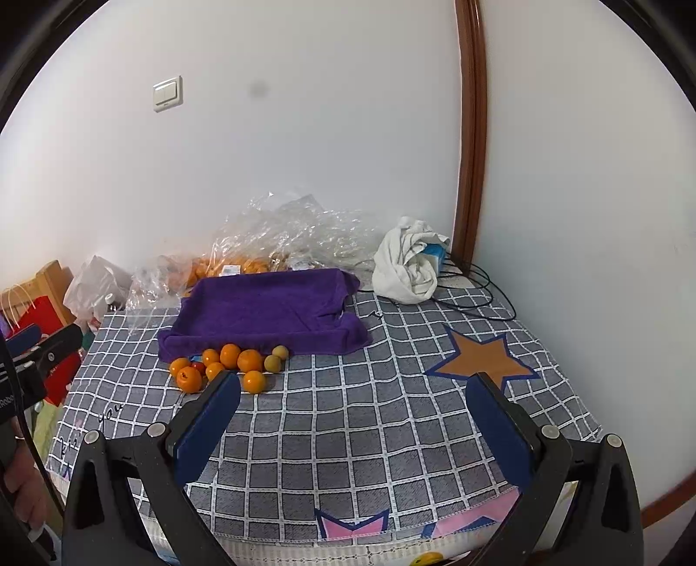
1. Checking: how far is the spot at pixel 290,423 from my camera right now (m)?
0.317 m.
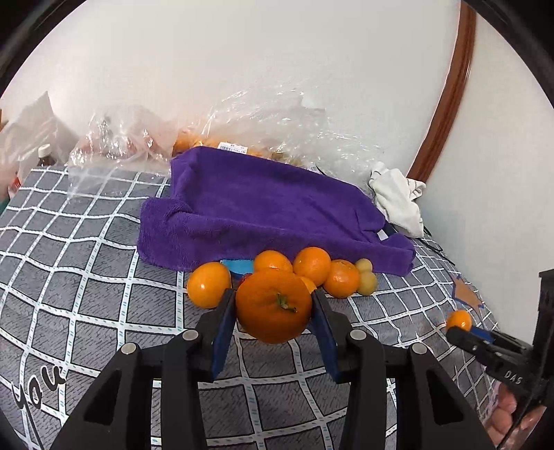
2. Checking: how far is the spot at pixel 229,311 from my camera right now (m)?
0.091 m.
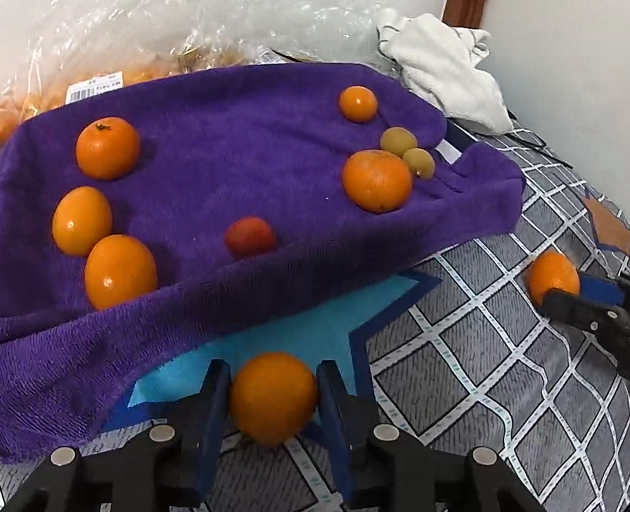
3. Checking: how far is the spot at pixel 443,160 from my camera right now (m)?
0.260 m.
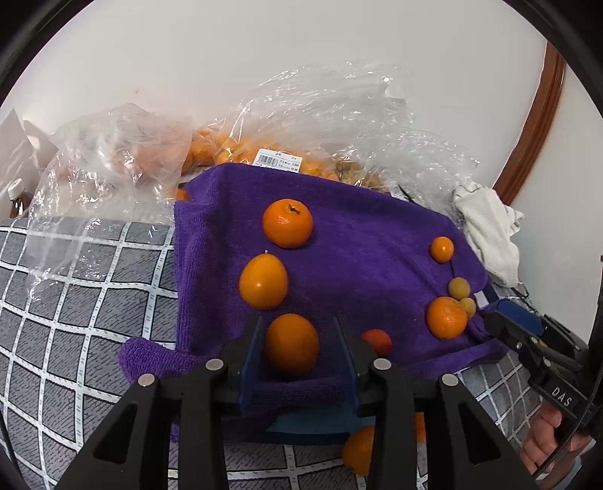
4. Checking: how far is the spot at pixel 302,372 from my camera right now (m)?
0.118 m.
